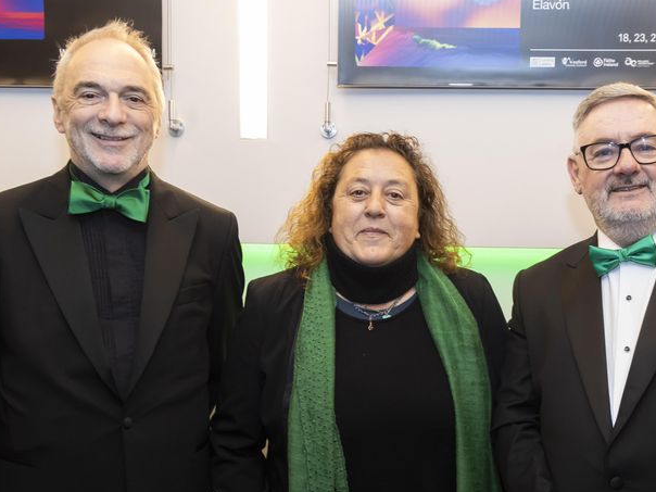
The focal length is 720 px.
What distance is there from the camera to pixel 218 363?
2.14 m

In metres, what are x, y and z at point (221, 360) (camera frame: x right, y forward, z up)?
(-0.32, 2.15, -0.34)

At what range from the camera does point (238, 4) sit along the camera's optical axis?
9.88ft

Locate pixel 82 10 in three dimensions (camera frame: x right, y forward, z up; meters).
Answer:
(-1.01, 2.99, 0.96)

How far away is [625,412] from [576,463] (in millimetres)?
188

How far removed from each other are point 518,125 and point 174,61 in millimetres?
1454

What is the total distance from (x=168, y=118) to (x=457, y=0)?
1.27 metres

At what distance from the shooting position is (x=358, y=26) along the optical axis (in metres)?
2.92

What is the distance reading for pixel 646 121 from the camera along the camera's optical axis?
1.96 meters

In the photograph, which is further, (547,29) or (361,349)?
(547,29)

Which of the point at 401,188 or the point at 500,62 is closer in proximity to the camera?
the point at 401,188

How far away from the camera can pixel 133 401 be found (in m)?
1.86

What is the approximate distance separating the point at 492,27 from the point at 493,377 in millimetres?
1476

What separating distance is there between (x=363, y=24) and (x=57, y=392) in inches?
73.1

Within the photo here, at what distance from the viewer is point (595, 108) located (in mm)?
2047

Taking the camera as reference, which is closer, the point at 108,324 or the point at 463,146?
the point at 108,324

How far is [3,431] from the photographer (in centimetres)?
188

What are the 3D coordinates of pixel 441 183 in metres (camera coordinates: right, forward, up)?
(0.47, 3.01, 0.26)

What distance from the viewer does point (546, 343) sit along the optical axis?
6.42 ft

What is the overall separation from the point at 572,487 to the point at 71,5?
8.51ft

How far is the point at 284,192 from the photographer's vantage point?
10.0ft
